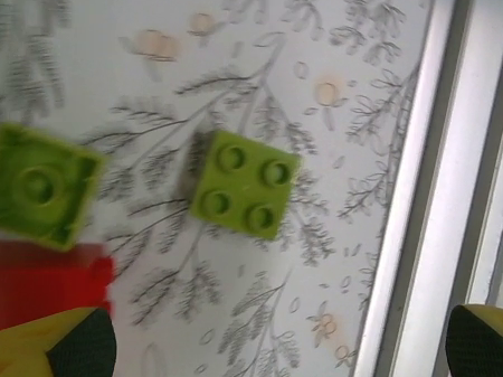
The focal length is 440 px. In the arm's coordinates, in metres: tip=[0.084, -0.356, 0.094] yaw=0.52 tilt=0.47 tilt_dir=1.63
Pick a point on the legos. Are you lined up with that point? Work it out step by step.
Legos: at (244, 181)
Where the gripper would land: (235, 249)
Gap right in the picture ≈ 0.002 m
Gap up in the picture ≈ 0.027 m
Picture right, in the arm's axes = (cos(yaw), sin(yaw)) = (cos(0.52), sin(0.52)) = (0.868, 0.497)
Picture up, in the arm's axes = (-sin(yaw), cos(yaw)) = (-0.497, 0.868)
Move = gap right × picture right + gap up × picture up = 0.002 × (0.868, 0.497) + 0.027 × (-0.497, 0.868) = (-0.012, 0.024) m
Goal = tip + move = (0.084, -0.356) + (-0.012, 0.024) = (0.072, -0.332) m
Length of the move = √((-0.012)² + 0.024²) = 0.027 m
Lined up (within 0.02 m)? 0.027 ≥ 0.02, so no
